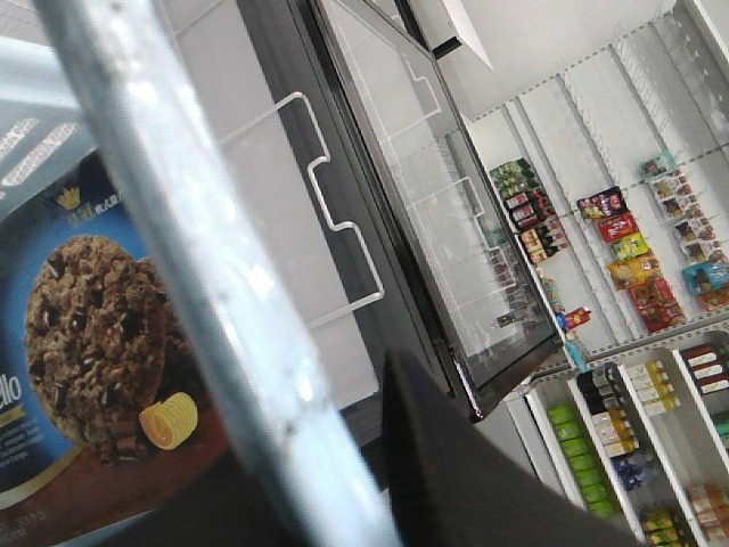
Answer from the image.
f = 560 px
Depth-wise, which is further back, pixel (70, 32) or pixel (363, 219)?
Pixel (363, 219).
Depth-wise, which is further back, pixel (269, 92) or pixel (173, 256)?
Pixel (269, 92).
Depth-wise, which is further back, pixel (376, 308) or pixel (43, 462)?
Pixel (376, 308).
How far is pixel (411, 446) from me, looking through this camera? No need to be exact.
8 centimetres.
